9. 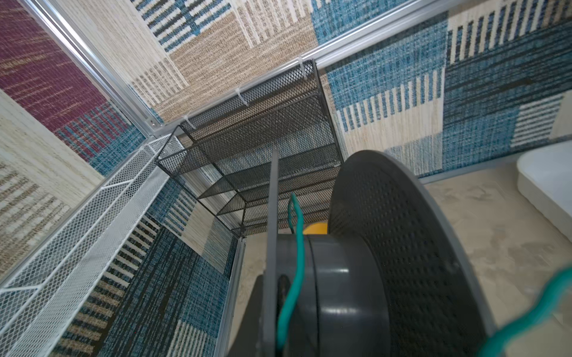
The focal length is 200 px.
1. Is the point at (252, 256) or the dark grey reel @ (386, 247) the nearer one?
Of the dark grey reel @ (386, 247) and the point at (252, 256), the one nearer the lens is the dark grey reel @ (386, 247).
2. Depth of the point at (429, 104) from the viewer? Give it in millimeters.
Measured from the camera, the point at (429, 104) is 441 millimetres away.
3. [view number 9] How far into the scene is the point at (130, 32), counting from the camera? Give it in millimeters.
Looking through the camera, the point at (130, 32) is about 384 millimetres away.
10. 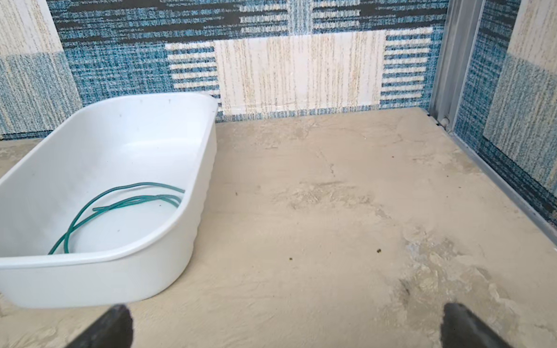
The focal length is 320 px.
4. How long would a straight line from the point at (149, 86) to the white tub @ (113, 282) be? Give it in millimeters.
The point at (149, 86) and the white tub @ (113, 282) are 333 millimetres apart.
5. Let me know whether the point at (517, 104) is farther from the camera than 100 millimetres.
yes
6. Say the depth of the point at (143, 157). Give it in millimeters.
Measured from the camera, the point at (143, 157) is 400 millimetres away.
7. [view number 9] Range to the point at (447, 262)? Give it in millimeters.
From the lens, the point at (447, 262) is about 70 millimetres away.
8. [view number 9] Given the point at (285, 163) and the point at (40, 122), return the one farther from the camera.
Given the point at (285, 163) and the point at (40, 122), the farther one from the lens is the point at (285, 163).
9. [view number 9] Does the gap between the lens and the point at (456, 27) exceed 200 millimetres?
yes
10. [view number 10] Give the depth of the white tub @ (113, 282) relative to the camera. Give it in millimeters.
The white tub @ (113, 282) appears at a camera distance of 224 millimetres.
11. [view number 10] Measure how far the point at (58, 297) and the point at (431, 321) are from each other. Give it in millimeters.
Between the point at (58, 297) and the point at (431, 321), the distance is 261 millimetres.
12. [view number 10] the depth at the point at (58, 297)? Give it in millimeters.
The estimated depth of the point at (58, 297) from the camera is 233 millimetres.
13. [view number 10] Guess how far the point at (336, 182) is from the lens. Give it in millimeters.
Measured from the camera, the point at (336, 182) is 351 millimetres away.
